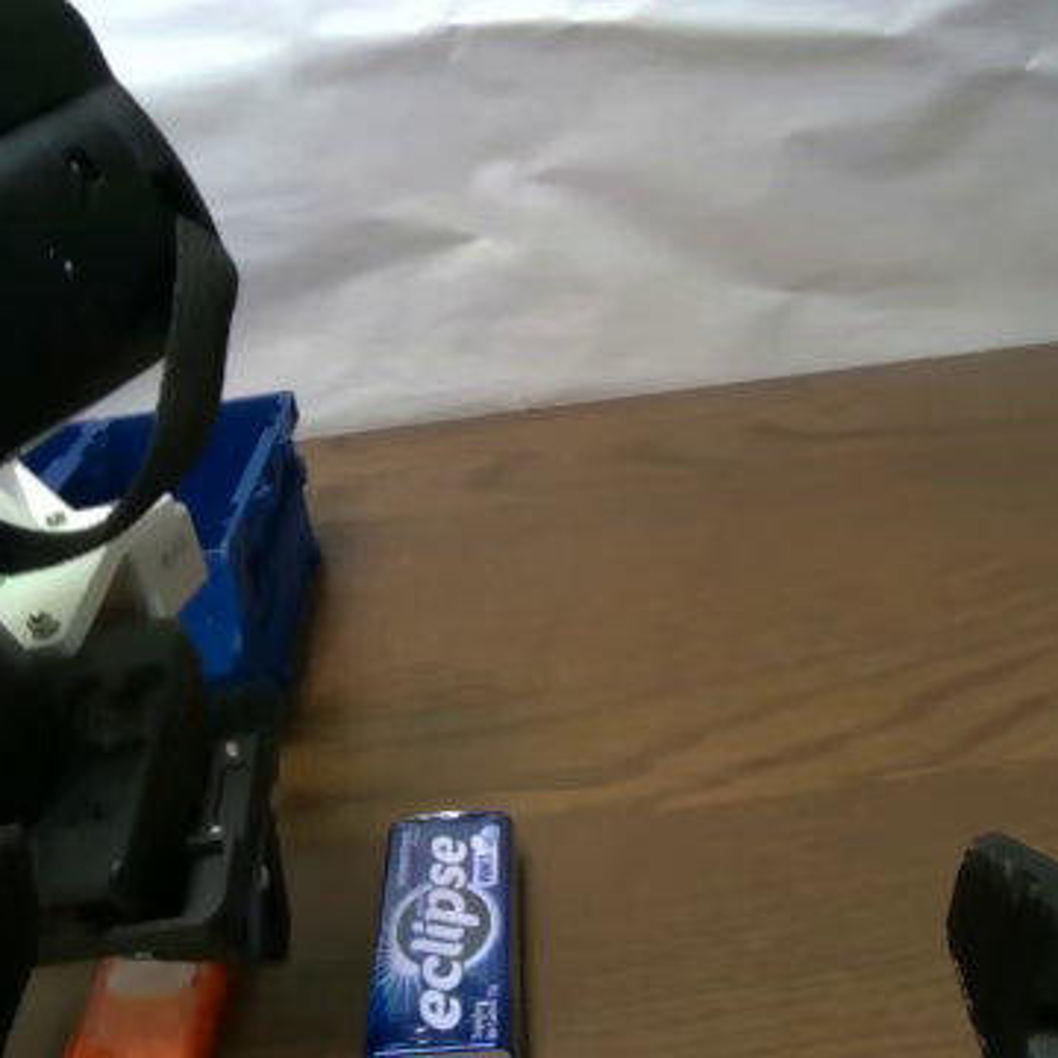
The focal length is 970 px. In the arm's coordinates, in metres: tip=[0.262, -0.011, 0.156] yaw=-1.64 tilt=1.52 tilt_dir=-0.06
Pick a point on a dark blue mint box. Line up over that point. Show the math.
Dark blue mint box: at (445, 974)
Where the gripper would land: below the picture
Error right in the picture ≈ -0.037 m
Error up in the picture ≈ 0.090 m
Picture right, in the arm's axes = (cos(yaw), sin(yaw)) = (cos(-1.64), sin(-1.64)) = (-0.069, -0.998)
Picture up, in the arm's axes = (-sin(yaw), cos(yaw)) = (0.998, -0.069)
Move = error right · picture right + error up · picture up = -0.037 · (-0.069, -0.998) + 0.090 · (0.998, -0.069) = (0.092, 0.031) m
New position = tip + move = (0.262, -0.011) + (0.092, 0.031) = (0.354, 0.020) m
Length of the move = √(0.092² + 0.031²) = 0.097 m
Lined up before the move (within 0.02 m)? 0.097 ≥ 0.02, so no
